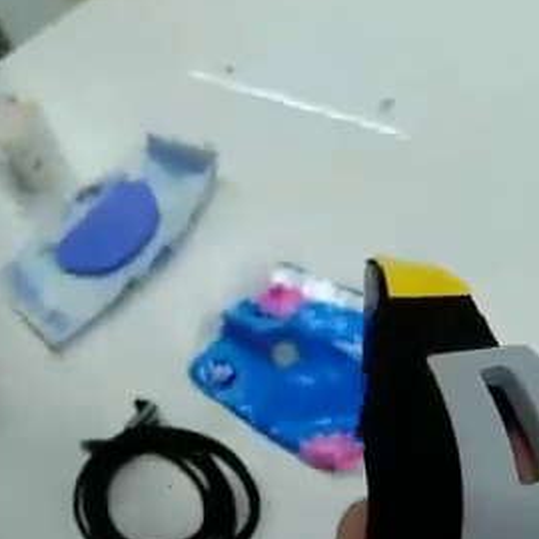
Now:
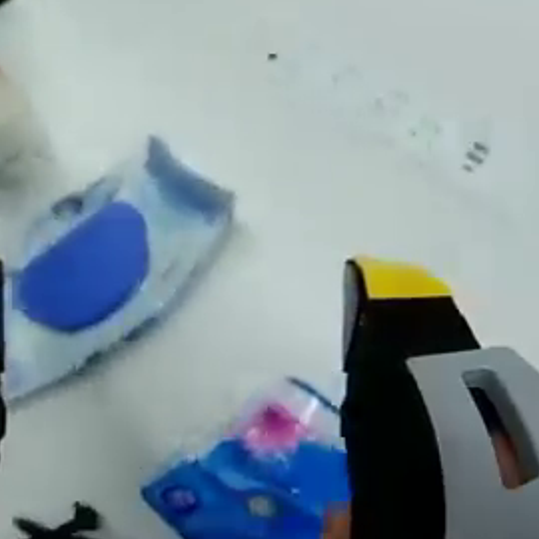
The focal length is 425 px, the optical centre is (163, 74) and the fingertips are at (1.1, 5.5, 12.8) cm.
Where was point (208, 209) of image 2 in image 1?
[199, 169]
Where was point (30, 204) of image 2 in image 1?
[53, 201]
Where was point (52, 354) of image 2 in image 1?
[95, 294]
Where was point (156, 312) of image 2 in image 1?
[170, 244]
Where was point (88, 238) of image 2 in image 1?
[109, 209]
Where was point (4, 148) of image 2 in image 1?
[32, 157]
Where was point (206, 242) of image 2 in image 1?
[199, 193]
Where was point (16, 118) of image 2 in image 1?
[38, 133]
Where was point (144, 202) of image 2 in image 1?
[149, 176]
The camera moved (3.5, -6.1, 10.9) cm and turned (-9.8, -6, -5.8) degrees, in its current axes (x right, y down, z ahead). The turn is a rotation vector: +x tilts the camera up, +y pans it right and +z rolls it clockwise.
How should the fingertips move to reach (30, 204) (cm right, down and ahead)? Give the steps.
Same point in image 1: (53, 201)
Lens distortion: large, but it mostly cancels out here
Corrected for the turn = (53, 201) rotated by (9.8, 6, 5.8) degrees = (94, 114)
Parallax in y = 114 − 204 = -90 px
Pixels from centre = 114 − 74 = 40 px
Depth = (focal length × move down − pixels from centre × move ahead) / parallax = (425 × (-6.1) − 40 × 10.9) / (-90) = (-2592.5 − 436) / (-90) = -3028.5 / (-90) = 33.6 cm
Right of the camera ≈ -11.3 cm
Down from the camera ≈ 11.1 cm
From the fingertips = (right, down, depth) − fingertips = (-11.3, 11.1, 33.6) − (1.1, 5.5, 12.8) = (-12.4, 5.6, 20.8) cm
Would the fingertips close on that exact spot? no
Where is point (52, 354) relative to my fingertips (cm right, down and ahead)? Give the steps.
Same point in image 1: (95, 294)
Lens distortion: too large to triangulate
Estimated depth ≈ 21.6 cm
Right of the camera ≈ -6.9 cm
Down from the camera ≈ 17.5 cm
From the fingertips = (right, down, depth) − fingertips = (-6.9, 17.5, 21.6) − (1.1, 5.5, 12.8) = (-8.0, 12.0, 8.8) cm
Would the fingertips close on that exact spot? no
